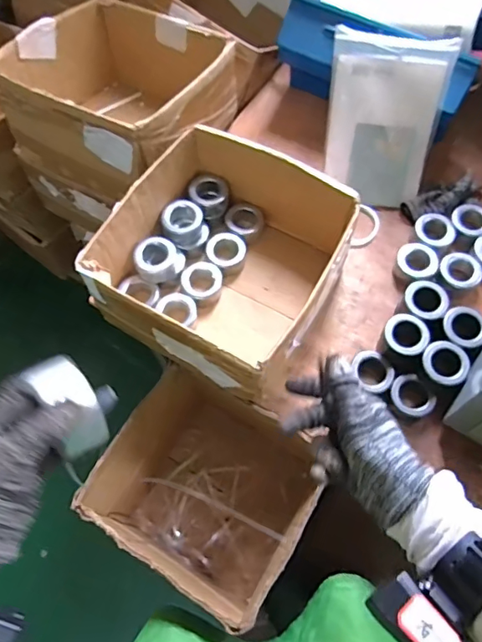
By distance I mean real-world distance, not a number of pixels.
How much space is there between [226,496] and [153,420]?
0.254 metres

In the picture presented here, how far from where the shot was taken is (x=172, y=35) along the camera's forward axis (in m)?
0.962

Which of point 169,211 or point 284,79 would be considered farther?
point 284,79

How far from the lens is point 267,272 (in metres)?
0.885

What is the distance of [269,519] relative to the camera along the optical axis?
1.020 m

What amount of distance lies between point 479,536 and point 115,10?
3.570ft

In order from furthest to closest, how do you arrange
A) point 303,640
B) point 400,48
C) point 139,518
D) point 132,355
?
point 132,355, point 139,518, point 400,48, point 303,640

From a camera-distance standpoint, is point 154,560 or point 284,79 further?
point 284,79

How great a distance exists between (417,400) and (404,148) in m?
0.438

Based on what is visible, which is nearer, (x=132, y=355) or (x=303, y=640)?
(x=303, y=640)

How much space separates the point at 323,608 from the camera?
0.728 m

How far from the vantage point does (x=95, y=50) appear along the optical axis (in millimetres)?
1024

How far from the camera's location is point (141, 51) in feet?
3.465

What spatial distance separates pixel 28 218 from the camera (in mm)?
1234

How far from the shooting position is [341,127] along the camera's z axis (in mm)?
879

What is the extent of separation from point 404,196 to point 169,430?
638mm

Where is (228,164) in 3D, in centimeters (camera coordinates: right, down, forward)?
(-2.2, -26.6, 85.0)

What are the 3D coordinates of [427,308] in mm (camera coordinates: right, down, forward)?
(287, -19, 773)

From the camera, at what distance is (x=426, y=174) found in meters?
0.947

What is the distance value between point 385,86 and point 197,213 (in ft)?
1.236

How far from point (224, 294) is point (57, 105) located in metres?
0.409

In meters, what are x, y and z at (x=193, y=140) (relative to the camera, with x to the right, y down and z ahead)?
(-0.077, -0.295, 0.817)

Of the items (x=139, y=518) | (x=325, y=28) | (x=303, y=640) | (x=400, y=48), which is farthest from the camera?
(x=139, y=518)
